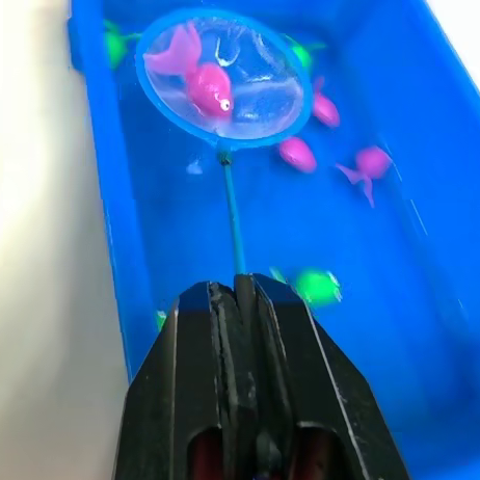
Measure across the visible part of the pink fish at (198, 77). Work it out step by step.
Physical span: about 3.8 cm
Edge pixels: (169, 45), (230, 114)
Apparent span = sqrt((230 - 169)^2 + (114 - 45)^2) = 92 px
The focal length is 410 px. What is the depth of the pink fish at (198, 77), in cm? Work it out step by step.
Depth = focal length * physical span / apparent span = 410 * 3.8 / 92 = 16.9 cm
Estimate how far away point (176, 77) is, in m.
0.173
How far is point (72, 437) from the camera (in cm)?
15.6
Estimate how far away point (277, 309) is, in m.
0.071
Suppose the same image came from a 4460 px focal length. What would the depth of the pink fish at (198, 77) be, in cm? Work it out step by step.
Depth = focal length * physical span / apparent span = 4460 * 3.8 / 92 = 184.2 cm
